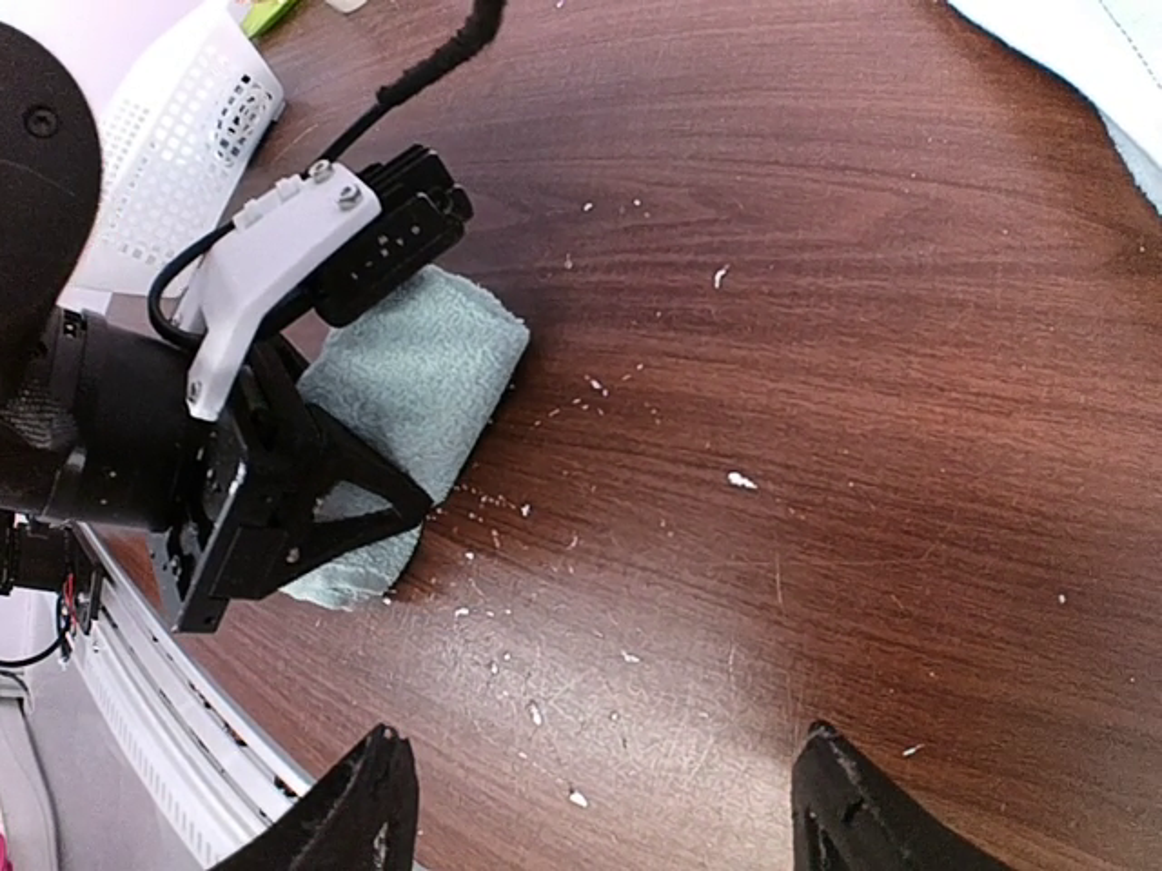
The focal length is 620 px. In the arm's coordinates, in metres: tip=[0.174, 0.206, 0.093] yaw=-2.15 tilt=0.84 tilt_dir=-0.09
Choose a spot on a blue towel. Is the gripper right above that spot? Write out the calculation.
Blue towel: pixel (413, 376)
Spot straight below the gripper: (740, 696)
Error right in the image ≈ -0.088 m
Error up in the image ≈ 0.101 m
Image right, in the arm's axes = (cos(yaw), sin(yaw)) = (cos(-2.15), sin(-2.15)) = (-0.547, -0.837)
Image up, in the arm's axes = (-sin(yaw), cos(yaw)) = (0.837, -0.547)
Move = error right × image right + error up × image up = -0.088 × (-0.547, -0.837) + 0.101 × (0.837, -0.547) = (0.133, 0.018) m
Target = tip + move = (0.174, 0.206) + (0.133, 0.018) = (0.307, 0.224) m
Distance to move = √(0.133² + 0.018²) = 0.134 m
Lined up (within 0.02 m)? 0.134 ≥ 0.02, so no
